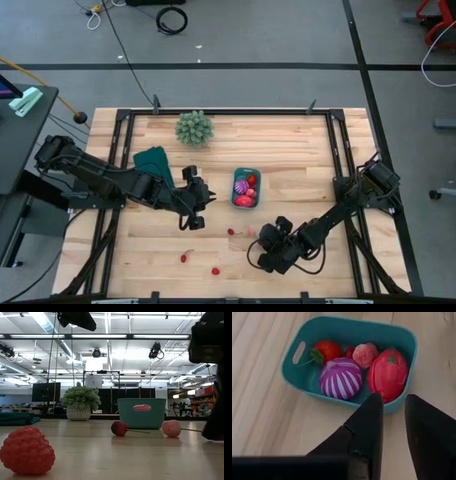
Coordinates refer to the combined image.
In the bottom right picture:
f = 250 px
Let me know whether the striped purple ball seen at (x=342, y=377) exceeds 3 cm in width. yep
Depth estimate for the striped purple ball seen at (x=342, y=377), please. It's 30.6 cm away.
